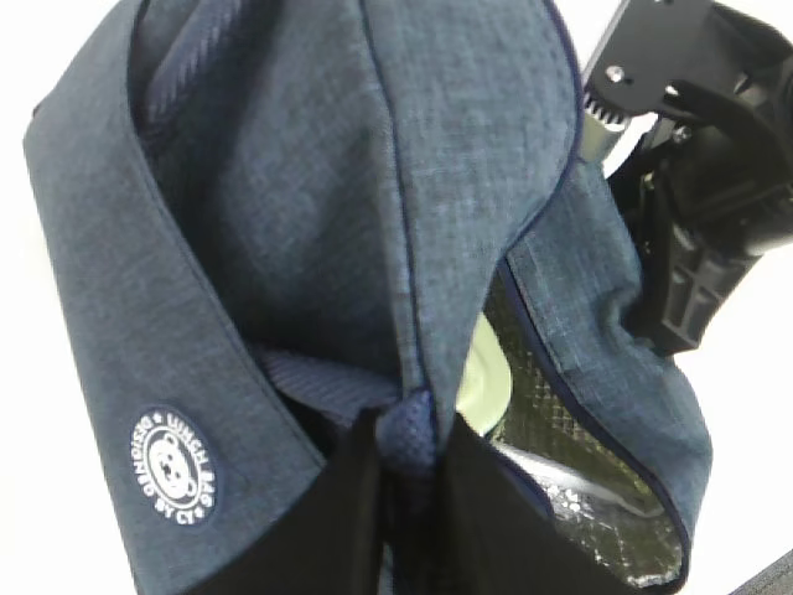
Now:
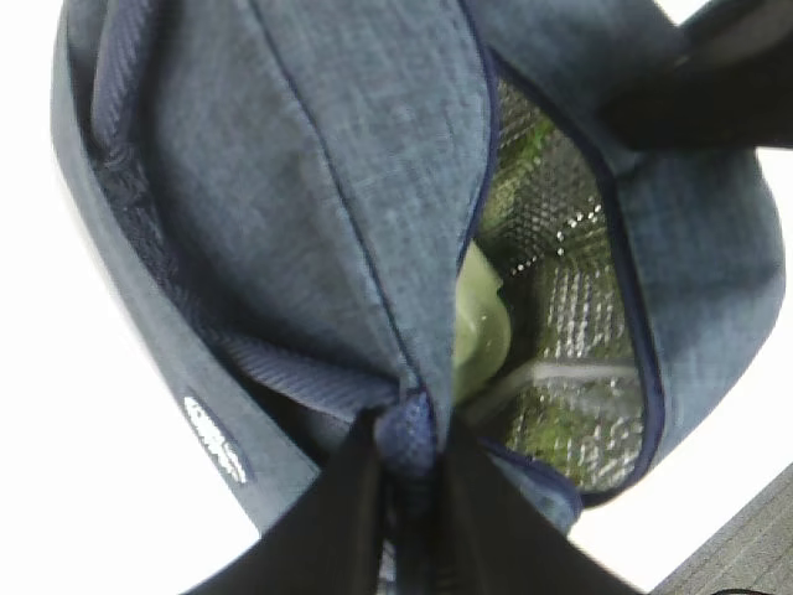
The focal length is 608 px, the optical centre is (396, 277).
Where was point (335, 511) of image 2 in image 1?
on the gripper
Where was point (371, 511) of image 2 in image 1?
on the gripper
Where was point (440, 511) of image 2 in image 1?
on the gripper
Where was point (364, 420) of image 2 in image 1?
on the gripper
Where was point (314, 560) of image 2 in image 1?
on the gripper
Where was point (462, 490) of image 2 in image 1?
on the gripper
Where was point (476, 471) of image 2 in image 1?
on the gripper
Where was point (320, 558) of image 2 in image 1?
on the gripper
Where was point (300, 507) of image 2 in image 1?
on the gripper
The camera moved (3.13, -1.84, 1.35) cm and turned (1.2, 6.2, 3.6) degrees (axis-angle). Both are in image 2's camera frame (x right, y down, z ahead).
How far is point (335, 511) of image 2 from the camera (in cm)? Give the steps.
In image 1: it moves with the camera, so can't triangulate
Estimated depth ≈ 8.0 cm
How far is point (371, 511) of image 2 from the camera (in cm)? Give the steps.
In image 1: it moves with the camera, so can't triangulate
Estimated depth ≈ 8.2 cm
